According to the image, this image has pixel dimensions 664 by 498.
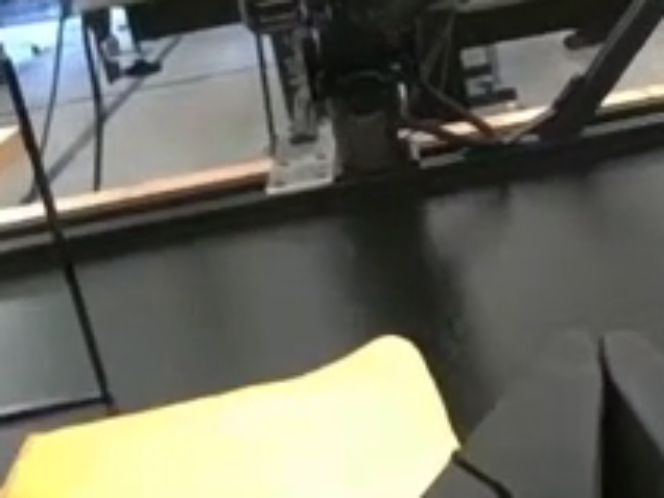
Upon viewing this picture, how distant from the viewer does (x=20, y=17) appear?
4803mm

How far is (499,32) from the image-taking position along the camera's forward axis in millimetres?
1153

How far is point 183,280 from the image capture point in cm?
67.3

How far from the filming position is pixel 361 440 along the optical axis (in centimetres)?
43.6

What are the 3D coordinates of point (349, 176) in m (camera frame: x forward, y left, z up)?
(0.761, -0.016, 0.054)

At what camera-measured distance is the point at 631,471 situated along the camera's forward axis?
0.269 feet

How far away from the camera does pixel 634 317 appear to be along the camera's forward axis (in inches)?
19.25

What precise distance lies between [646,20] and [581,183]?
0.14 m

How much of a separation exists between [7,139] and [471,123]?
0.39 meters

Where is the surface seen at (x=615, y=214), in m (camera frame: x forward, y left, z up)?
(0.616, -0.178, 0.021)

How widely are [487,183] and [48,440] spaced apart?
0.35 meters

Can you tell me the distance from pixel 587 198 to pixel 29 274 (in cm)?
39.1

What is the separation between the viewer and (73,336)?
24.82 inches

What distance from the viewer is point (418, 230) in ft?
2.19

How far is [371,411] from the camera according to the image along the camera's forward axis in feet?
1.50

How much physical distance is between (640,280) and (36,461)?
0.31m

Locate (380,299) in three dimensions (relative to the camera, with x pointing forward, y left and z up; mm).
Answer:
(579, -30, -28)

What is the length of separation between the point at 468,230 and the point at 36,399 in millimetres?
269
